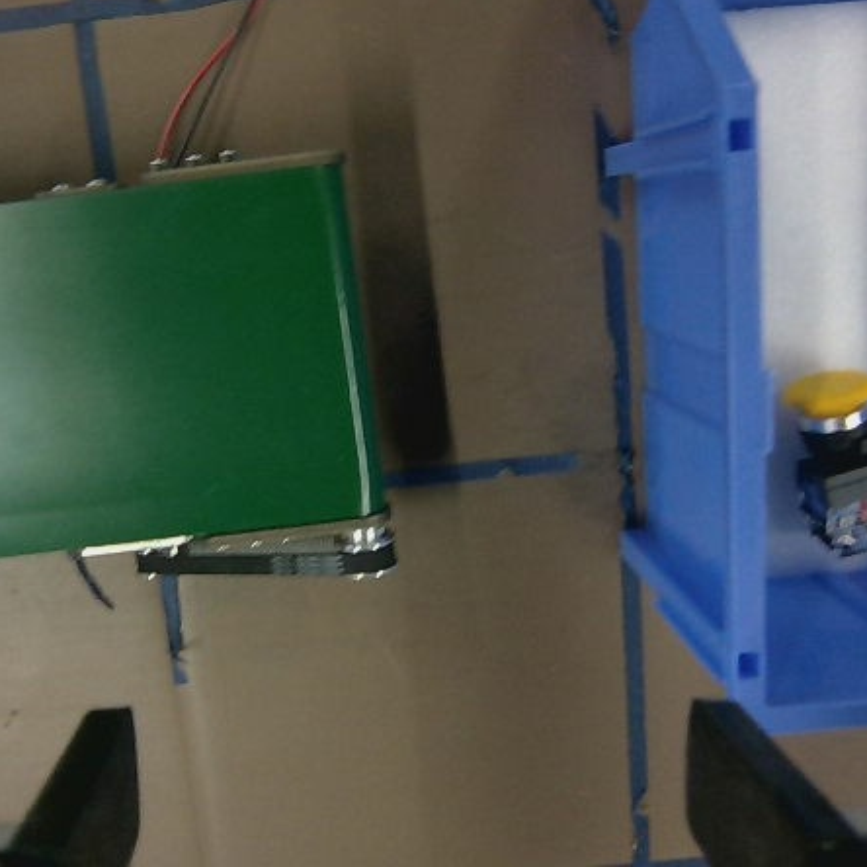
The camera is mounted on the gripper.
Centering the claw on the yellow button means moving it 20 cm to the right and 3 cm up.
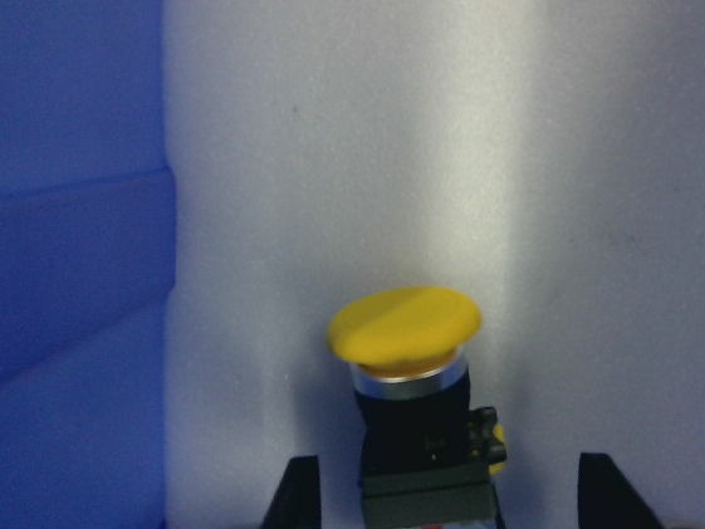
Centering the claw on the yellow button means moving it 1 cm to the left and 5 cm up.
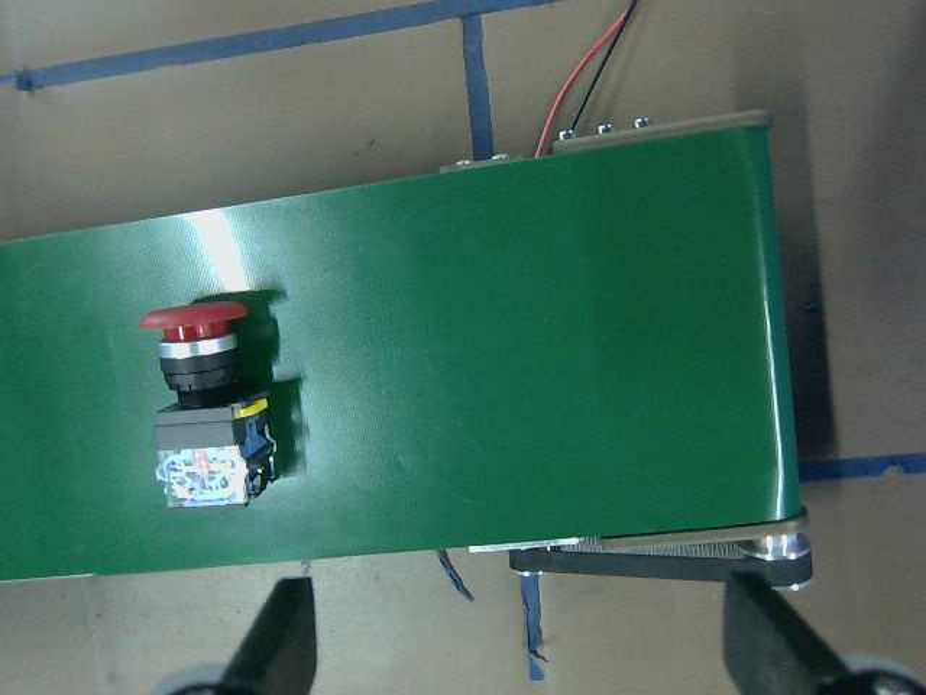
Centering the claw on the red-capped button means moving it 12 cm to the left and 6 cm up.
